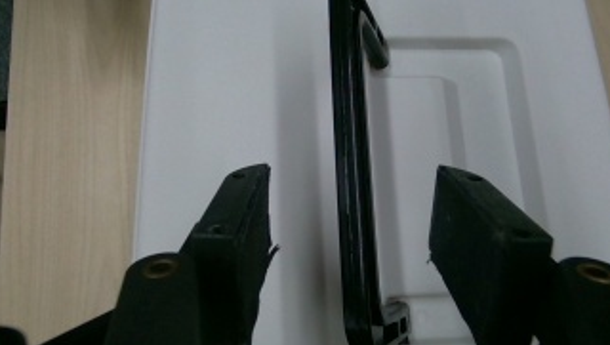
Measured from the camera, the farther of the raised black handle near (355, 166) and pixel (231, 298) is the raised black handle near (355, 166).
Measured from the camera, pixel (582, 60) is 16.0 centimetres away.
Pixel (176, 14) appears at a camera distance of 15.7 centimetres.
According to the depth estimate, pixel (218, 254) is 7.1 centimetres from the camera.
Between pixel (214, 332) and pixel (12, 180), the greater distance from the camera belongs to pixel (12, 180).
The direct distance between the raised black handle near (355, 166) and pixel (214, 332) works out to 5.3 centimetres.
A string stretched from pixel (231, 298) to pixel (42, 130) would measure 28.3 centimetres.
